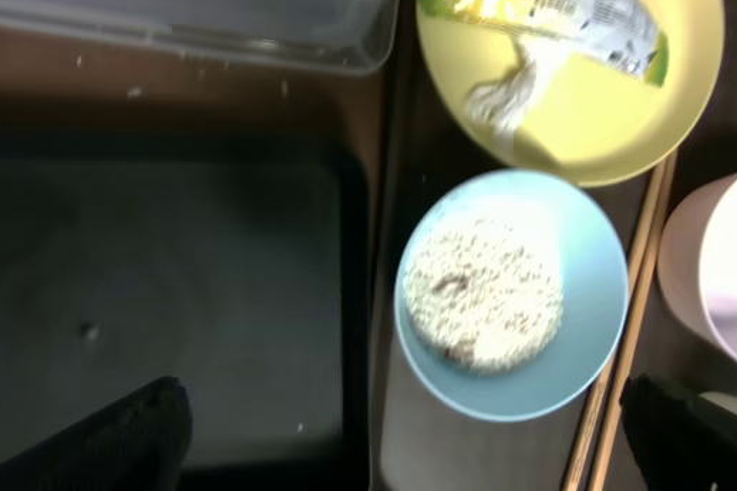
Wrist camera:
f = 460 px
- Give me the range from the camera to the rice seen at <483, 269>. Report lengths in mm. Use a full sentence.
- From where the picture was taken, the rice seen at <483, 269> is about 263mm away.
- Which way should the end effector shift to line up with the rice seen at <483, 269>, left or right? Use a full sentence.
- With the gripper as reference, the rice seen at <483, 269> sits to the right.
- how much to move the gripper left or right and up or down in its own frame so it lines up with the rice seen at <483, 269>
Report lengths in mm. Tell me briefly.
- Shift 45mm right and 61mm down.
